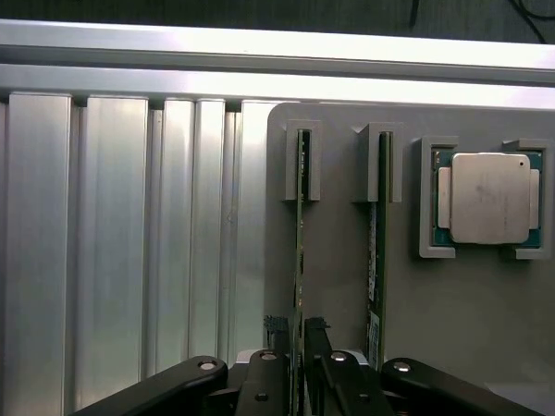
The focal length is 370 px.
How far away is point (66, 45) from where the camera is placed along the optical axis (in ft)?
0.61

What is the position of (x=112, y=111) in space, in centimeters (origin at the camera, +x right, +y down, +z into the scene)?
(-8.5, -5.0, 18.8)

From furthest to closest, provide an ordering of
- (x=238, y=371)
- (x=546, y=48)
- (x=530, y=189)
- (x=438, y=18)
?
(x=438, y=18)
(x=546, y=48)
(x=530, y=189)
(x=238, y=371)

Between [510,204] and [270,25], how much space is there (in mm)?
1005

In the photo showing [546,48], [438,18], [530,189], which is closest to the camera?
[530,189]

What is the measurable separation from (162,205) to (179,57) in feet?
0.25

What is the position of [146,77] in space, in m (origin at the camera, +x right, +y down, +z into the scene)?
(-0.067, -0.067, 0.188)

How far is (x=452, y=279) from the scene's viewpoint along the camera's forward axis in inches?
7.14

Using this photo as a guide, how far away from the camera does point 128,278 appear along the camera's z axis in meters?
0.19

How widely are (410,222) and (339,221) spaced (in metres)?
0.04

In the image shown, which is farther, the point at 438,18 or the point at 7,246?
the point at 438,18

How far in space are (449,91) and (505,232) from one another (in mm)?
78

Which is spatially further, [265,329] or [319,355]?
[265,329]

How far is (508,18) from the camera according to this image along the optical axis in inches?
41.29

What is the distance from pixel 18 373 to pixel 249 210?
0.14 meters

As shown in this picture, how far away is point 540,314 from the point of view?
0.18 m

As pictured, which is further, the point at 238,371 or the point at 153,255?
the point at 153,255

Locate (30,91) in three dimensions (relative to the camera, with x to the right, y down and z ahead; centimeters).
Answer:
(-12.7, -6.0, 18.7)

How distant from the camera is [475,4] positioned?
1.05m

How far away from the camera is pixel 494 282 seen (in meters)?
0.18

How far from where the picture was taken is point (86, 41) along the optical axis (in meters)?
0.19

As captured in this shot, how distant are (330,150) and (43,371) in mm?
186

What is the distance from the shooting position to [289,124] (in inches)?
6.36
